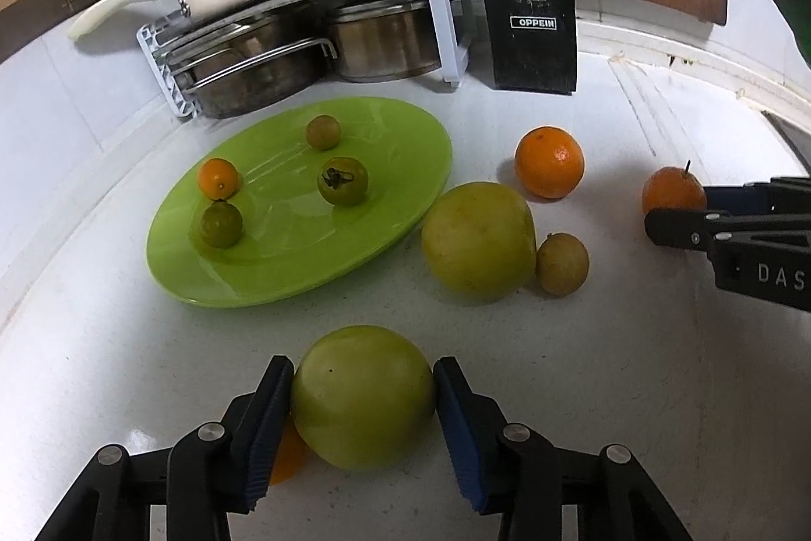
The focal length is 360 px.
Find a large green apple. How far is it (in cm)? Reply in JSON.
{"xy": [362, 405], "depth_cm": 9.3}
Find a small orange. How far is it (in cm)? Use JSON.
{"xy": [549, 157], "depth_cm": 16.4}
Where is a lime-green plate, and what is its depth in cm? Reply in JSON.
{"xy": [300, 242], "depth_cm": 20.2}
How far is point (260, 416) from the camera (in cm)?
8.1
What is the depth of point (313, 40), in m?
0.332
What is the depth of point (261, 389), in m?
0.092
